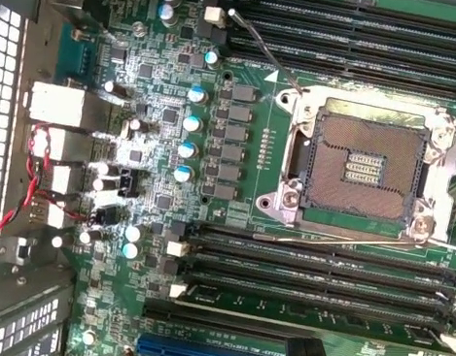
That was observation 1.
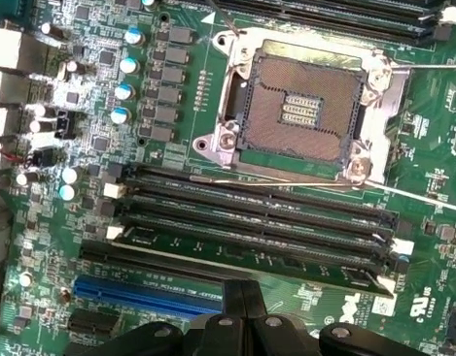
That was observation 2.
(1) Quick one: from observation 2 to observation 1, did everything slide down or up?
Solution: down
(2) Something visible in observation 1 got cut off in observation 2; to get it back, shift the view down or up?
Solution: up
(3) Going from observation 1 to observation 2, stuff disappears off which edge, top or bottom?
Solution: top
